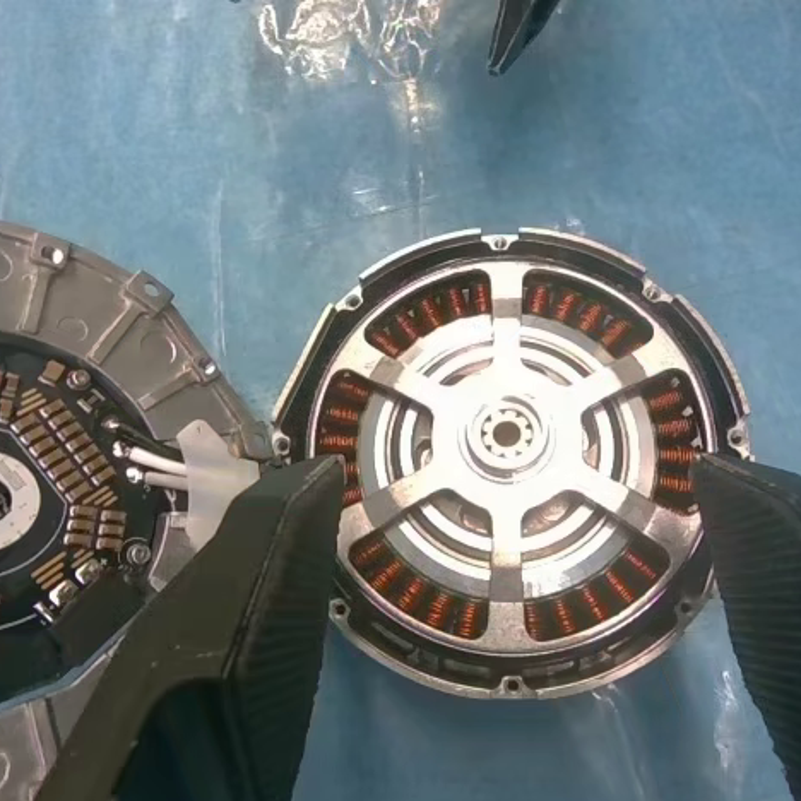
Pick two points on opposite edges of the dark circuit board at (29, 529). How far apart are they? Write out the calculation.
Physical size ≈ 5.4 cm
Endpoints: (29, 346), (29, 688)
Apparent size = 688 − 346 = 342 px
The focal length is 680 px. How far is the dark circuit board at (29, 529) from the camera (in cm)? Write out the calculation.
Depth = focal length × physical size ÷ apparent size = 680 × 5.4 ÷ 342 = 10.7 cm
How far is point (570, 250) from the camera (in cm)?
14.2
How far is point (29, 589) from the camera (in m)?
0.104
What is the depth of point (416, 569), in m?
0.127
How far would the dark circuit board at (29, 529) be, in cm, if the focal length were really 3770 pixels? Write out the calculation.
Depth = focal length × physical size ÷ apparent size = 3770 × 5.4 ÷ 342 = 59.5 cm
